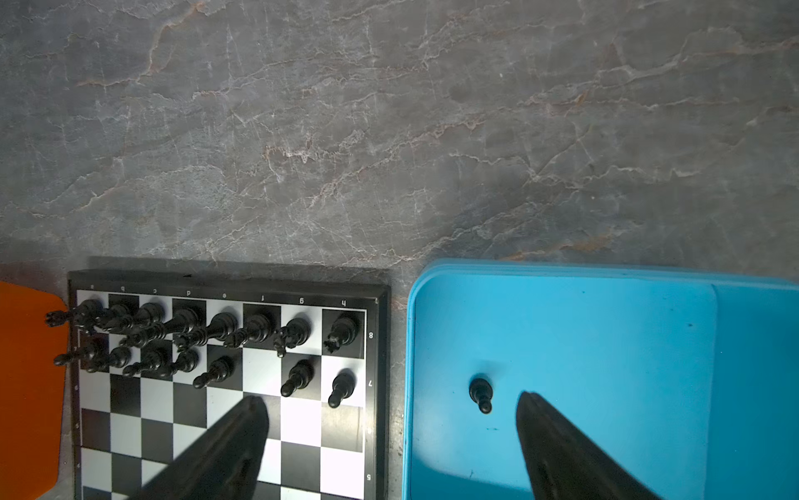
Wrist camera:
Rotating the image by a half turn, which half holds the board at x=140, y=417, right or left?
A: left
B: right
B: right
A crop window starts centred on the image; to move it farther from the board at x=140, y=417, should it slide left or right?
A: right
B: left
A: right
